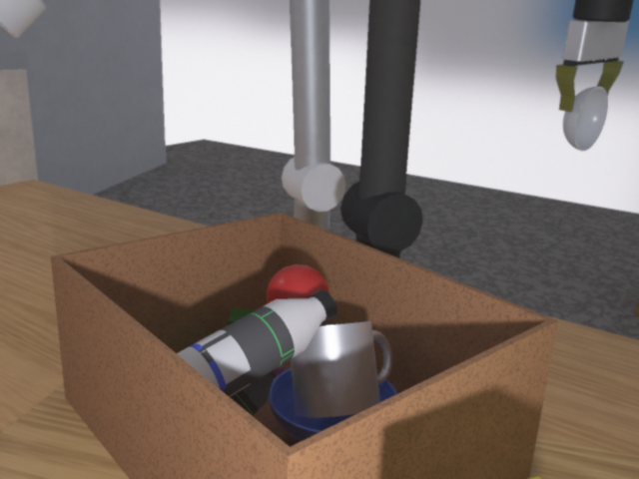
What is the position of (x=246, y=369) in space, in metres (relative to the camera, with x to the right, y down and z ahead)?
(-0.062, 0.111, 0.529)

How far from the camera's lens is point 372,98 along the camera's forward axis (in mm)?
712

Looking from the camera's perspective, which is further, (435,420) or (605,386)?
(605,386)

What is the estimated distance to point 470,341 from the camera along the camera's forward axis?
617 millimetres

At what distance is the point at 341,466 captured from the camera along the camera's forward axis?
1.296 feet

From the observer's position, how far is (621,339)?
0.89 m

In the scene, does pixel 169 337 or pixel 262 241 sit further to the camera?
pixel 262 241

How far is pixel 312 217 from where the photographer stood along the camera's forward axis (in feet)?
3.32

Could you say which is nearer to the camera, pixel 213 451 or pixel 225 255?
pixel 213 451

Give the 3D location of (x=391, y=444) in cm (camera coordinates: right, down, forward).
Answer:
(5.0, 14.1, 42.6)

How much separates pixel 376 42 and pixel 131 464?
50.1 cm

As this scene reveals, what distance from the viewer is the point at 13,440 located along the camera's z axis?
62.4cm

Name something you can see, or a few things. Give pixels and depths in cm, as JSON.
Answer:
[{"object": "bowl", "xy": [586, 118], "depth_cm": 87.0}, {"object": "bottle", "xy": [260, 341], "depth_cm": 53.9}, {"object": "mug", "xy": [339, 371], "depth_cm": 59.8}]

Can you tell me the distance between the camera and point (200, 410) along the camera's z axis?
0.44m

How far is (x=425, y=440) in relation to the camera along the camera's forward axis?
0.45 meters

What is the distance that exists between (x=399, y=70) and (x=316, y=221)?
0.37m

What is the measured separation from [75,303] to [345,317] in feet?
1.02

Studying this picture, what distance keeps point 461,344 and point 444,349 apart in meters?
0.02
